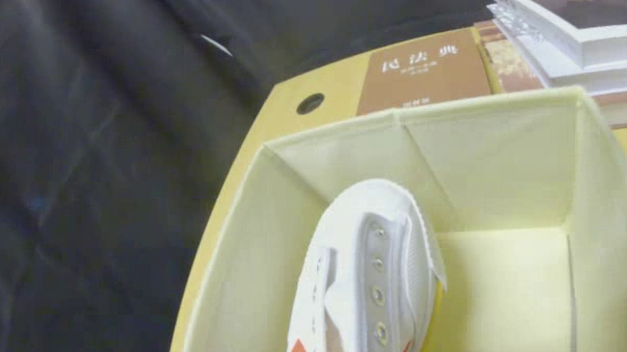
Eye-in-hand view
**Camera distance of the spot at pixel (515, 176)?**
17.9 cm

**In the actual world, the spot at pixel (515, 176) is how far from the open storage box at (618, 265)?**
9.3 cm

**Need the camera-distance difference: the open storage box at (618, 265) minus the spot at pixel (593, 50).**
-12.2 cm

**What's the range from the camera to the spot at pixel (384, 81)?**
45.4 cm

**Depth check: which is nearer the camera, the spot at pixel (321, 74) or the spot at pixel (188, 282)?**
the spot at pixel (188, 282)

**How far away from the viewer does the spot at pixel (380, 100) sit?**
42.8 cm

